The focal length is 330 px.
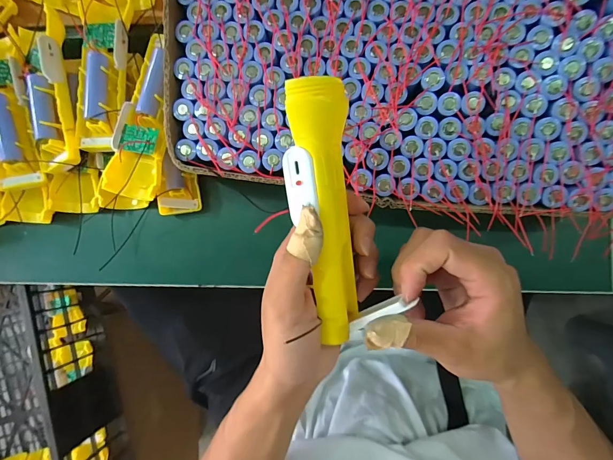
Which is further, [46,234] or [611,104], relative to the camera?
[46,234]

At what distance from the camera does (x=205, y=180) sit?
0.360 metres

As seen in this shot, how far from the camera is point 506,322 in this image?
0.655 feet

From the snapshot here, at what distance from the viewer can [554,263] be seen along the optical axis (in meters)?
0.394

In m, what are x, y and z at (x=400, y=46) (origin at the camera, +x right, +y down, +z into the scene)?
(0.075, -0.148, 0.269)

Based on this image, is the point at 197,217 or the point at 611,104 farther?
the point at 197,217

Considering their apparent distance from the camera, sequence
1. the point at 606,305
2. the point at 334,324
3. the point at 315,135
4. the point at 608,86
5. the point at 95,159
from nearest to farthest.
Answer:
the point at 315,135, the point at 334,324, the point at 608,86, the point at 95,159, the point at 606,305

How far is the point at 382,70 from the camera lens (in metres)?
0.268

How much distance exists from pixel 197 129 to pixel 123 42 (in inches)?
5.78

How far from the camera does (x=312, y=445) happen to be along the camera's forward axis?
37.2 cm

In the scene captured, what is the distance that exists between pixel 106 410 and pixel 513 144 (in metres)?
0.659

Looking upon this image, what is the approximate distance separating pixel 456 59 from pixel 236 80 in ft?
0.581

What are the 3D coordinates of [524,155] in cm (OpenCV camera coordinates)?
(17.1, -5.8, 26.2)

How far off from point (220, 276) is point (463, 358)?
25.6cm

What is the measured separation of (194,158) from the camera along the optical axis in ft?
0.908

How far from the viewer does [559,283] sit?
1.278 feet

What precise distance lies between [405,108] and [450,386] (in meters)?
0.355

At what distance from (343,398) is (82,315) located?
0.453 meters

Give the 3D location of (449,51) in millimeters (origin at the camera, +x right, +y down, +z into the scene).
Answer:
(114, -143, 267)

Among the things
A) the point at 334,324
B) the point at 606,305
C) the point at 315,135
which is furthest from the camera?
the point at 606,305

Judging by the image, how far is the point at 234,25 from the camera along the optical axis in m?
0.273

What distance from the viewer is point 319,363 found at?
9.10 inches

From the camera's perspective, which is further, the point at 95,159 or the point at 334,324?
the point at 95,159
